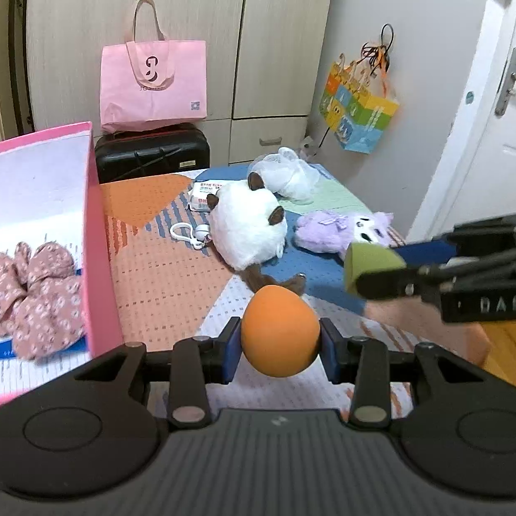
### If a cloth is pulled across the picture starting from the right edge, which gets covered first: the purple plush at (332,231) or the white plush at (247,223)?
the purple plush

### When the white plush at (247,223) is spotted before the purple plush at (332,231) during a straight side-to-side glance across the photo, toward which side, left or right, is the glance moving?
right

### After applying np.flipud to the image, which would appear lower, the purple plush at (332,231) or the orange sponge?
the purple plush

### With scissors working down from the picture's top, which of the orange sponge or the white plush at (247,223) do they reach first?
the white plush

